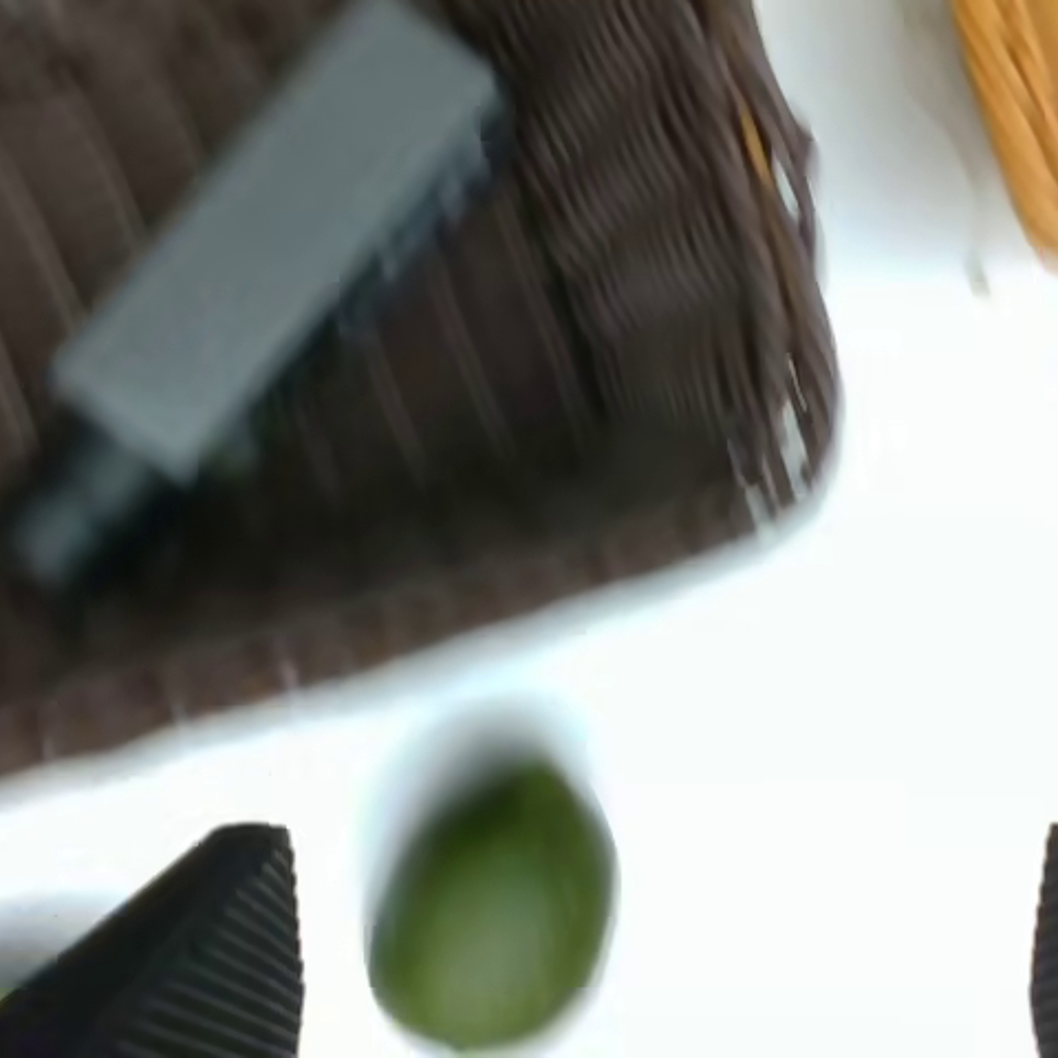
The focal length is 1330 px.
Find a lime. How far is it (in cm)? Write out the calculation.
Position in the image: (492, 902)
Edges: (406, 853), (598, 962)
Apparent span = √((598 - 406)² + (962 - 853)²) = 221 px
Real span ≈ 5.4 cm
Distance from the camera = focal length × real span / apparent span = 1330 × 5.4 / 221 = 32.5 cm
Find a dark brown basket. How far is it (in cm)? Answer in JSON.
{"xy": [644, 329], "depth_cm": 30.0}
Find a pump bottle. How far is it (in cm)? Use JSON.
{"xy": [250, 252], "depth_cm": 26.1}
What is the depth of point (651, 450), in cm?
29.2
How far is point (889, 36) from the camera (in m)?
0.34
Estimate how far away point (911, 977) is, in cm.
36.6
